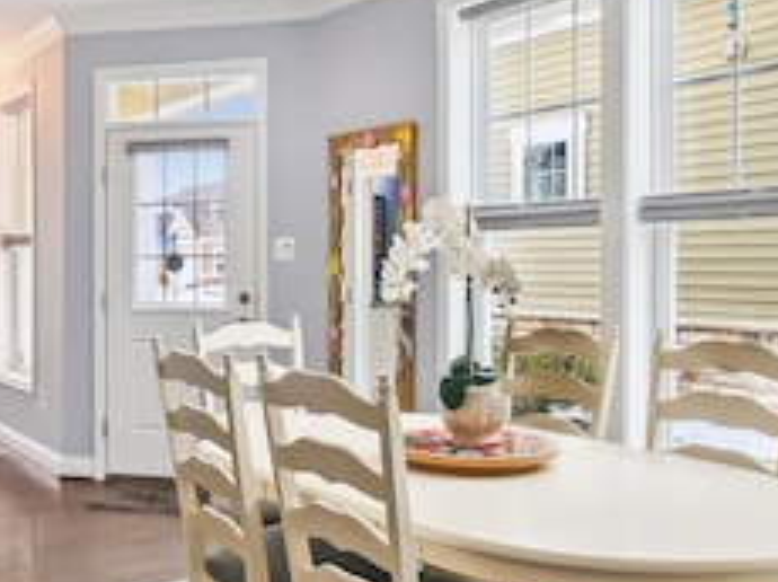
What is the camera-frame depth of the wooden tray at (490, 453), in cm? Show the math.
Opposite edges: (404, 451), (556, 453)
True span parallel to the image plane ≈ 36.0 cm
Apparent span = √((556 − 404)² + (453 − 451)²) = 152 px
Focal length ≈ 990 px
Distance = focal length × true span ÷ apparent span = 990 × 36.0 ÷ 152 = 234.5 cm
